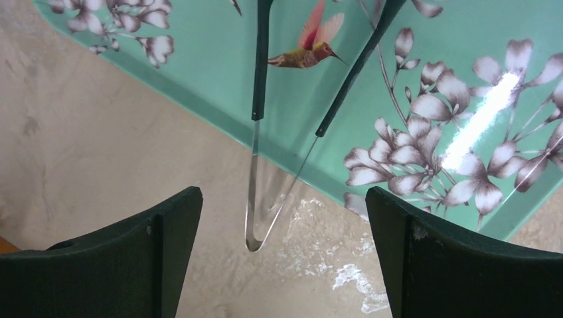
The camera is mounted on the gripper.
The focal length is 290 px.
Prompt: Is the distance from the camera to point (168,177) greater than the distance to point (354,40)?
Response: Yes.

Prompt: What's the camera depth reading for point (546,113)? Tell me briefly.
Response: Maybe 20.7 centimetres.

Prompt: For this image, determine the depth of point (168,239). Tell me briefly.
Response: 10.8 centimetres.

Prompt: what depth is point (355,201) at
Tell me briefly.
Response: Maybe 23.7 centimetres.

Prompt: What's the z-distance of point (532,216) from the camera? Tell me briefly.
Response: Looks like 22.7 centimetres.

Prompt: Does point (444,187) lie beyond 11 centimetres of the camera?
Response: Yes.

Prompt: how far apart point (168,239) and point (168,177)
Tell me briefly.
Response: It's about 18.1 centimetres.

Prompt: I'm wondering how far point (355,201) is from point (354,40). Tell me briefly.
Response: Looks like 12.7 centimetres.

